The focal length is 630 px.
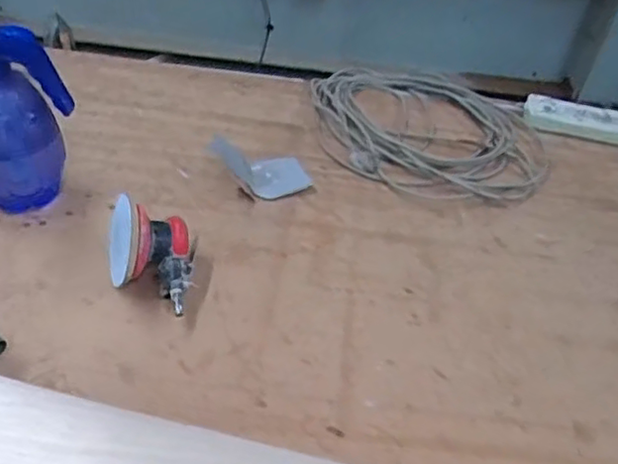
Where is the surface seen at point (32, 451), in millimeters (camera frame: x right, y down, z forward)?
(-240, 190, 547)

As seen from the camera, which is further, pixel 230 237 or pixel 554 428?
pixel 230 237

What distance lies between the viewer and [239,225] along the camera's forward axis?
0.909 metres

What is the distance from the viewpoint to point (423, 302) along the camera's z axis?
0.837 meters

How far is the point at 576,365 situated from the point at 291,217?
0.434 metres

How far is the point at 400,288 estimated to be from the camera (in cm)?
85.0

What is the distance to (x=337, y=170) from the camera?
40.45 inches

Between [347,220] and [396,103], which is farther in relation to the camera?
[396,103]

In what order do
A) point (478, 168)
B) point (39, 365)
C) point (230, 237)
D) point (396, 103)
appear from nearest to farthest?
1. point (39, 365)
2. point (230, 237)
3. point (478, 168)
4. point (396, 103)

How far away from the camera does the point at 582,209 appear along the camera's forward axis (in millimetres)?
981

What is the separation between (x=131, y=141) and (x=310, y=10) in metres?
1.562

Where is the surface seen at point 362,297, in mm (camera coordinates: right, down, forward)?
(71, 87, 831)

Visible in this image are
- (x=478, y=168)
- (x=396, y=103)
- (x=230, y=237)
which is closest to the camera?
(x=230, y=237)

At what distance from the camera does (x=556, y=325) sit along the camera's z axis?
0.818 m

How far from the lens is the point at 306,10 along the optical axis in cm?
240.3

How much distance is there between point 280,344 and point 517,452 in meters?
0.295

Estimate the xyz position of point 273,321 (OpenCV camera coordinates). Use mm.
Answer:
(-44, 112, 784)

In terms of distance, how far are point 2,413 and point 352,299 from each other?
42.8cm

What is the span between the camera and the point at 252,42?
8.429 ft

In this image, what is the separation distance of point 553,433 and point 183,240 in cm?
50.3

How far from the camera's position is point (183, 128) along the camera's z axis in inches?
42.49

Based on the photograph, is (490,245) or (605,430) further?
(490,245)

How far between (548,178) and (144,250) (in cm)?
67.0
